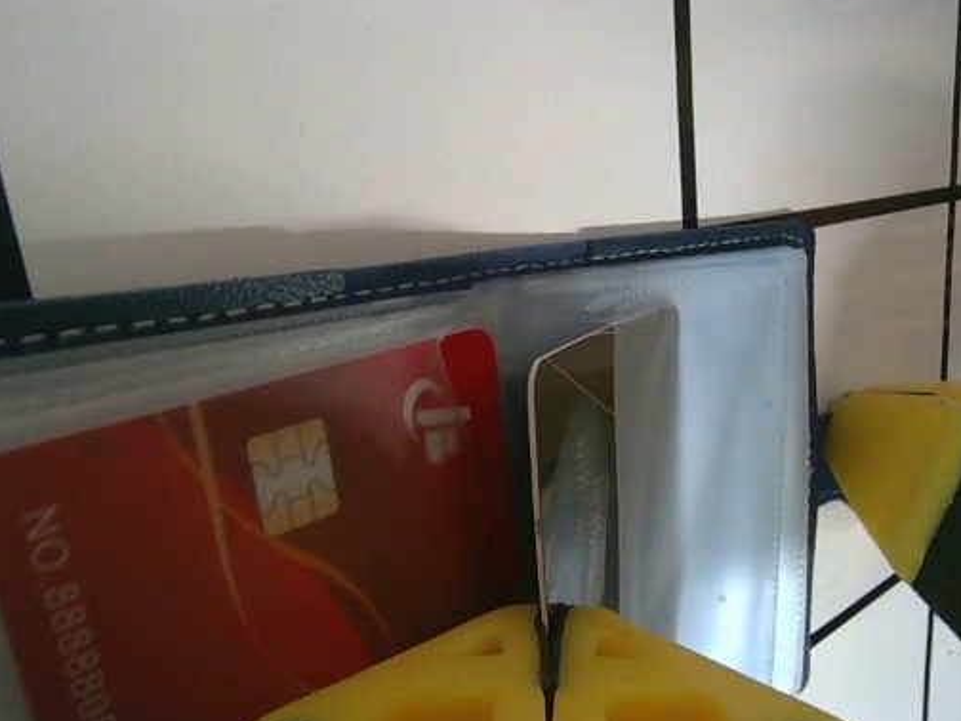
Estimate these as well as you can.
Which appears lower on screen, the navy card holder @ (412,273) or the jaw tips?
The jaw tips.
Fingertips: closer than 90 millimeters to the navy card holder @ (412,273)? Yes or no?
Yes.
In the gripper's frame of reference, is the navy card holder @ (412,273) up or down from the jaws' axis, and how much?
40 millimeters up.
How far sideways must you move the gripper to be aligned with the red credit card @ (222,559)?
35 millimeters to the left.
